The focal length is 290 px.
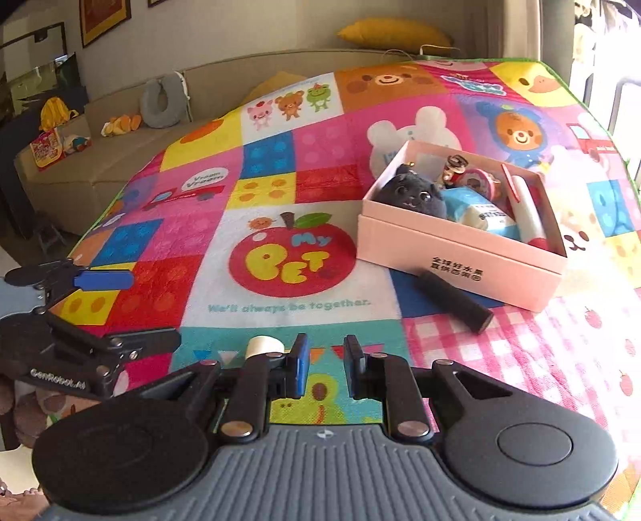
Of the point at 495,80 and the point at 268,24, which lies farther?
the point at 268,24

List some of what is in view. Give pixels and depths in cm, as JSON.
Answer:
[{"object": "pink cardboard box", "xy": [461, 257], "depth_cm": 24.0}, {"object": "patchwork fleece blanket", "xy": [281, 305], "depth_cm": 26.0}, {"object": "matte black cylinder", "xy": [453, 301], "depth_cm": 23.6}, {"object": "plush black cat", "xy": [413, 196], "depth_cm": 24.7}]

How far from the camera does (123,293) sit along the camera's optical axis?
0.273 m

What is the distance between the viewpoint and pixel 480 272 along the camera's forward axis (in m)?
0.240

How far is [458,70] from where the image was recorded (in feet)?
1.747

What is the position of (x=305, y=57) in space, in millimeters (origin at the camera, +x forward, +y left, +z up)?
(949, 75, 826)

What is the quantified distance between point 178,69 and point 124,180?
942 mm

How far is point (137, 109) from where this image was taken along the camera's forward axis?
1.265 m

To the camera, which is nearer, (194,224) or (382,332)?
(382,332)

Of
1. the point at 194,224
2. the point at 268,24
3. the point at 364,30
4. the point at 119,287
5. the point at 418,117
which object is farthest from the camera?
the point at 268,24

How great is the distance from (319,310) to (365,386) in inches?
6.26

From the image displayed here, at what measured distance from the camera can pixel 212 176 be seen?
1.578 feet

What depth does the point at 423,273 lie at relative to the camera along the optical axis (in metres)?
0.263

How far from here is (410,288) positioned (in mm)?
269

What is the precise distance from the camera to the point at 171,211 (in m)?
0.399

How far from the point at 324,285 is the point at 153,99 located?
5.005 ft

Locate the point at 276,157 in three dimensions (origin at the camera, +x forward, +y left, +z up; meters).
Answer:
(0.483, 0.082, 0.192)
